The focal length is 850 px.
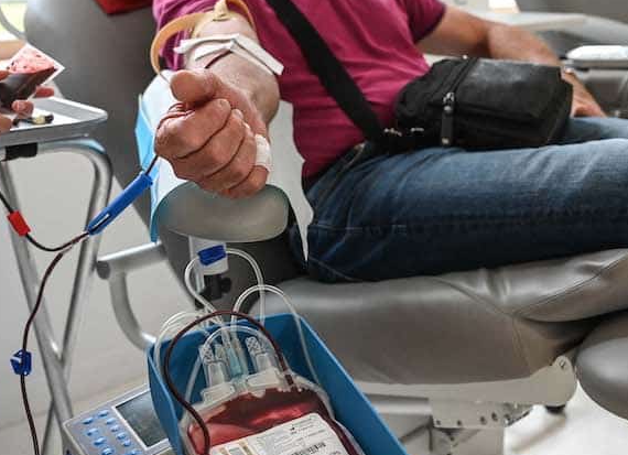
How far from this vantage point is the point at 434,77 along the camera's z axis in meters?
1.33

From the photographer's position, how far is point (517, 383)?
101 cm

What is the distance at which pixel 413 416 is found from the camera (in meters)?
1.33

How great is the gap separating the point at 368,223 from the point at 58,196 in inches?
41.6

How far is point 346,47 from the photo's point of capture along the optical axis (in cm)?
147

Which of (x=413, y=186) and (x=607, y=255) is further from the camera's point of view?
(x=413, y=186)

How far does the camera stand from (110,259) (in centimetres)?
134

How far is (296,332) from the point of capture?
822mm

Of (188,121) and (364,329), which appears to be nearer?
(188,121)

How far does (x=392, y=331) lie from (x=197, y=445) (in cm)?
39

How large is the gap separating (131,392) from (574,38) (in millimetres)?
1923

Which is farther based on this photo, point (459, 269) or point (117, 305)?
point (117, 305)

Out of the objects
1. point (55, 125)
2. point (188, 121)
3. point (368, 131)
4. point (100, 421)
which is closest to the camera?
point (188, 121)

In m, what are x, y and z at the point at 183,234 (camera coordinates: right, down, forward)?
(-0.12, 0.01, 0.77)

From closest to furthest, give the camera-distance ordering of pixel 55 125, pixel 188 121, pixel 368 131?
1. pixel 188 121
2. pixel 55 125
3. pixel 368 131

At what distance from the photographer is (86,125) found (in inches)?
44.8

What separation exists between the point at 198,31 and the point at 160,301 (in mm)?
1234

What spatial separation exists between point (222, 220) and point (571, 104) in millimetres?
780

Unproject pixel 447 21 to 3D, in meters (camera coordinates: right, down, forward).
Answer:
(0.28, -0.43, 1.78)

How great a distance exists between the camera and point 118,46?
138cm

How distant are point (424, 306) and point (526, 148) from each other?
329mm

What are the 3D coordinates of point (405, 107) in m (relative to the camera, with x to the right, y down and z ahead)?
(0.14, -0.18, 1.31)

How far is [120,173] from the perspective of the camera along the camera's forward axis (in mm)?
1379
